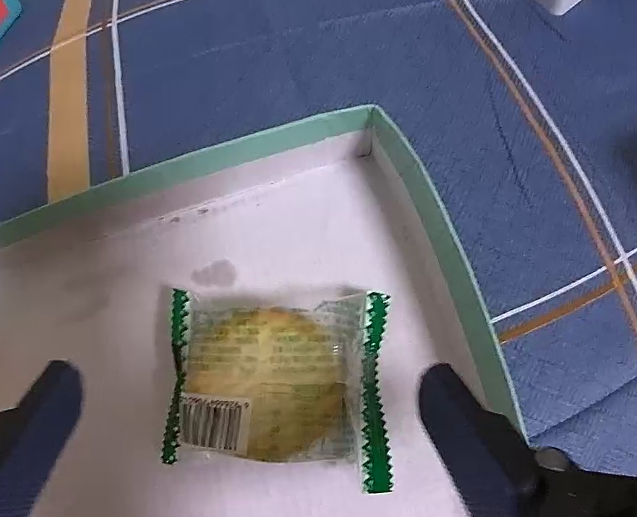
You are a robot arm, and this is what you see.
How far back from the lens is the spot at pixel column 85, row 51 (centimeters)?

22.0 cm

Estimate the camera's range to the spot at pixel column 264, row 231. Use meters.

0.175 m

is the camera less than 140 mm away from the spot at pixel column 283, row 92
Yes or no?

no

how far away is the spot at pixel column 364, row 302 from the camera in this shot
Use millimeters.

147 mm

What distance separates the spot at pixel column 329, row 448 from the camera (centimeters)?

12.7 cm

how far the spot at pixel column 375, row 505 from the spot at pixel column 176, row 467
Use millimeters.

72 mm

